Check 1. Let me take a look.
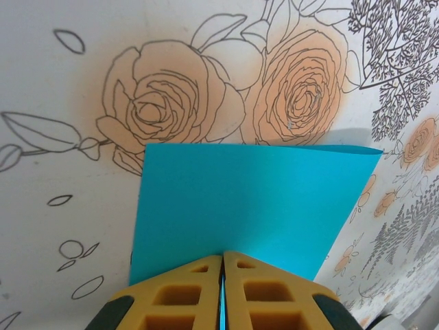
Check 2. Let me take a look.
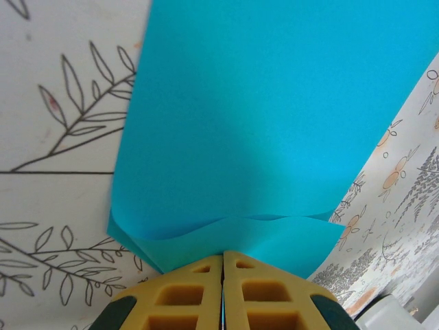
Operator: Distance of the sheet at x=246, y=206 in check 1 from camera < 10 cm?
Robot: yes
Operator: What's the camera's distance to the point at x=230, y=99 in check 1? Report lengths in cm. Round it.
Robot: Approximately 6 cm.
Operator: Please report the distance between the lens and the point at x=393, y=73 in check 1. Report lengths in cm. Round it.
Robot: Estimated at 10 cm.
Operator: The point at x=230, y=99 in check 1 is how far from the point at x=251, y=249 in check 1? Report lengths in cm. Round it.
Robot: Looks like 6 cm.
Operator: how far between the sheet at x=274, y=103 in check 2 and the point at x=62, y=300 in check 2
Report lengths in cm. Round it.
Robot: The distance is about 7 cm.
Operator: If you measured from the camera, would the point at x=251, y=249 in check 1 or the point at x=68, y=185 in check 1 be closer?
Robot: The point at x=68, y=185 in check 1 is closest.
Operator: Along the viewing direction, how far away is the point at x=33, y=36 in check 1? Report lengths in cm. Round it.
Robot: That's 4 cm.
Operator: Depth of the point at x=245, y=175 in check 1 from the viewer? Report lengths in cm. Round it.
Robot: About 8 cm from the camera.
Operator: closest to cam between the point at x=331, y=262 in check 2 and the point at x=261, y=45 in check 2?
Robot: The point at x=261, y=45 in check 2 is in front.
